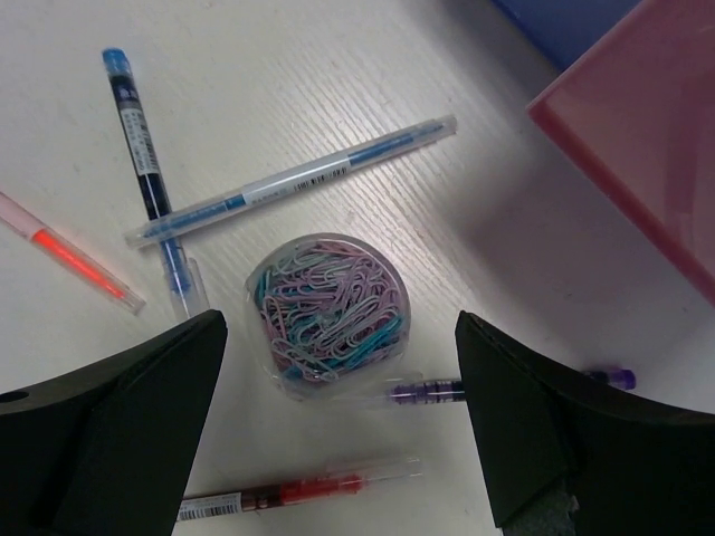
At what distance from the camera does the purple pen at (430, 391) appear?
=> 0.200 m
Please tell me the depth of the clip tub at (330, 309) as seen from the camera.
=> 0.153 m
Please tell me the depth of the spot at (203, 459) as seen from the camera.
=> 0.202 m
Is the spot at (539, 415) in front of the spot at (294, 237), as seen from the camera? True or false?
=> true
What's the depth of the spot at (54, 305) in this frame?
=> 0.198 m
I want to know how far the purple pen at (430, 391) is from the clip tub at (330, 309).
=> 0.076 m
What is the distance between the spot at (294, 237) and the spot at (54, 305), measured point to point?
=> 0.115 m
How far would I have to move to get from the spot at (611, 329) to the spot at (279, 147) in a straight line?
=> 0.177 m
